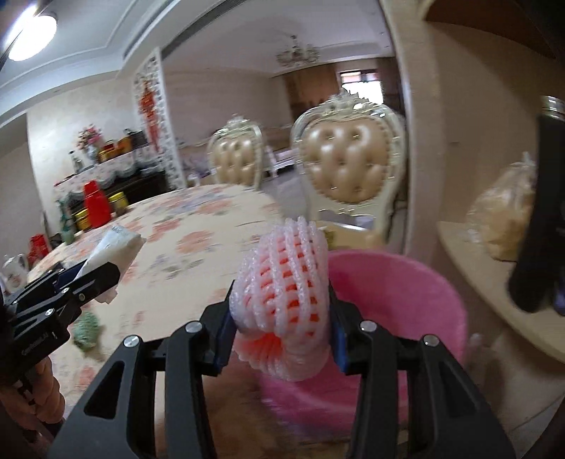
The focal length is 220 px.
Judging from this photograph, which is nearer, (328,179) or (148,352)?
(148,352)

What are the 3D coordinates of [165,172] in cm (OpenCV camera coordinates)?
(-159.1, -82.5, 258.9)

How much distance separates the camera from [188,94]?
3098 mm

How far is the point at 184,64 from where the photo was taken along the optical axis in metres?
2.609

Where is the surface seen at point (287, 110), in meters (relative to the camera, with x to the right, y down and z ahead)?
(0.145, -3.343, 5.292)

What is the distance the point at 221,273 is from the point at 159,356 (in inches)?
11.03

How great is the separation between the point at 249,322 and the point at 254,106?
17.587 feet

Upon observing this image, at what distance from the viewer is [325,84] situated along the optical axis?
444.3 cm

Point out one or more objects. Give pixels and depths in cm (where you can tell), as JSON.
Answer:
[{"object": "counter", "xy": [198, 226], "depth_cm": 54.1}, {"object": "pink bin", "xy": [406, 282], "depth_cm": 27.0}, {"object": "chair", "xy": [348, 170], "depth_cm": 87.8}, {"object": "shelf", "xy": [494, 282]}]

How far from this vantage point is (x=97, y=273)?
11.1 centimetres

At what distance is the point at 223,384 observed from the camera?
17.7 centimetres

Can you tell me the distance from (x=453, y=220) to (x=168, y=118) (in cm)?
280.9

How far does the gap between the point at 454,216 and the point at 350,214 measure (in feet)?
2.293

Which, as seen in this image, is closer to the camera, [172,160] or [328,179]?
[328,179]

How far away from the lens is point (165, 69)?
2470 mm

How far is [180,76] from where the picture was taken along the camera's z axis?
9.368ft

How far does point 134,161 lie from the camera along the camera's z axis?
2.304 metres

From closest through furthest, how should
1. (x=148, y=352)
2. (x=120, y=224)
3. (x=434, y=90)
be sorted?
(x=148, y=352) < (x=434, y=90) < (x=120, y=224)
